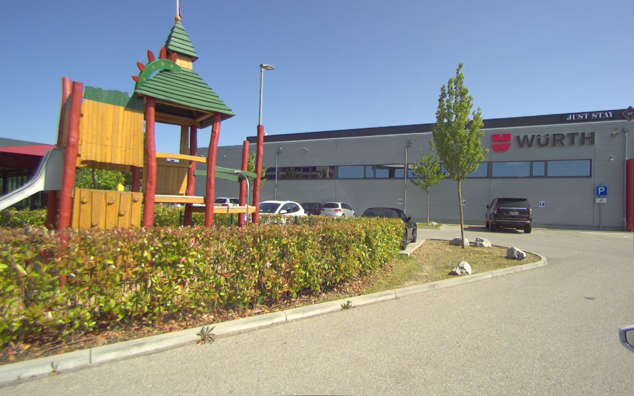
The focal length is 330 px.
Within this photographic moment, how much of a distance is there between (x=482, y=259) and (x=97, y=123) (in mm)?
9142

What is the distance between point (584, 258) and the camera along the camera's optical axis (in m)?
9.18

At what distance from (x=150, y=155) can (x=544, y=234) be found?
17184mm

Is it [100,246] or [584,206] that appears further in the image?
[584,206]

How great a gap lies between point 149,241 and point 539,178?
83.8 feet

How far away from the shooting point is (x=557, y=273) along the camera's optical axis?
23.2ft

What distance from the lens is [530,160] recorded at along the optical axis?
22713mm

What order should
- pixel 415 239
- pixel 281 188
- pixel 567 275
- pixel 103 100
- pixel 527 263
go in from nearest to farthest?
1. pixel 103 100
2. pixel 567 275
3. pixel 527 263
4. pixel 415 239
5. pixel 281 188

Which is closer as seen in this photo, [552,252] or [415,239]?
[552,252]

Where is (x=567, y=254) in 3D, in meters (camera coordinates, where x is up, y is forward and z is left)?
(-1.58, 9.93, -7.59)

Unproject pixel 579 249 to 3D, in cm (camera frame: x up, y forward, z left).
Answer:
(-160, 1107, -887)

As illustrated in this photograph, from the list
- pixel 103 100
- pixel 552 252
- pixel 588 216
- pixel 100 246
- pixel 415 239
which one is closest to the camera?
pixel 100 246

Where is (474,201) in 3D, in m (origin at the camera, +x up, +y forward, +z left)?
(-0.08, 24.03, -11.48)

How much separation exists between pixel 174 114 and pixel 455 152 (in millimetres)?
8243

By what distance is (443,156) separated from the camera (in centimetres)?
1125

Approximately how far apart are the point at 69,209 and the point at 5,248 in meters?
3.20

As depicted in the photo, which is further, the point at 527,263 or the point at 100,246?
the point at 527,263

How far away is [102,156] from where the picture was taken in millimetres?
5665

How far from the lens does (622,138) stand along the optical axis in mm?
20627

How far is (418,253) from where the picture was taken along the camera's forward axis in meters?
9.45

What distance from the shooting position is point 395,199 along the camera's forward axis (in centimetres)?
2641

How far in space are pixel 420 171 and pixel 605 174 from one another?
459 inches

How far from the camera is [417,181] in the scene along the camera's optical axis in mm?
22885
